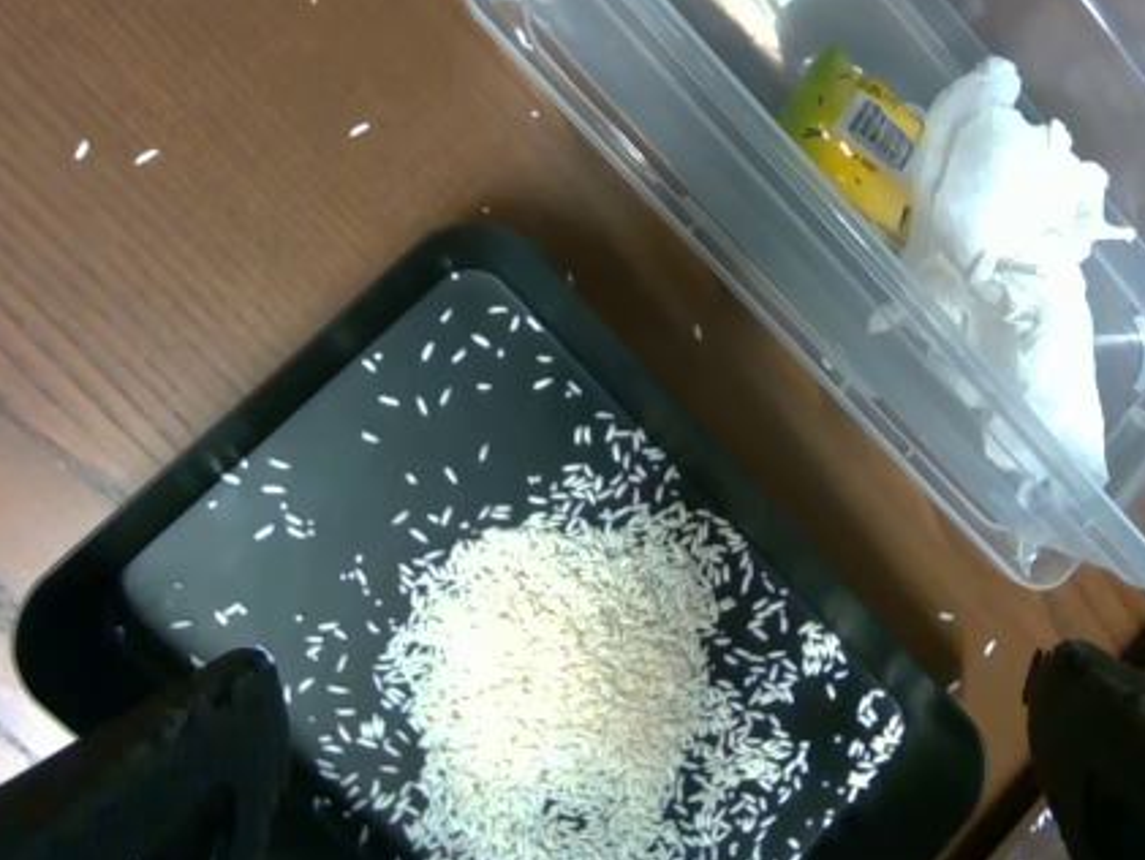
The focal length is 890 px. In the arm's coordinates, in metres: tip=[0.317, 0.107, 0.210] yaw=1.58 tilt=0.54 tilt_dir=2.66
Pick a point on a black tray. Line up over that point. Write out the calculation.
Black tray: at (175, 559)
Spot straight below the gripper: (473, 486)
Error right in the picture ≈ -0.094 m
Error up in the picture ≈ -0.022 m
Picture right, in the arm's axes = (cos(yaw), sin(yaw)) = (cos(1.58), sin(1.58)) = (-0.009, 1.000)
Picture up, in the arm's axes = (-sin(yaw), cos(yaw)) = (-1.000, -0.009)
Move = error right × picture right + error up × picture up = -0.094 × (-0.009, 1.000) + (-0.022) × (-1.000, -0.009) = (0.023, -0.094) m
New position = tip + move = (0.317, 0.107) + (0.023, -0.094) = (0.340, 0.013) m
Length of the move = √(0.023² + (-0.094)²) = 0.097 m
Lined up already (within 0.02 m)? 0.097 ≥ 0.02, so no
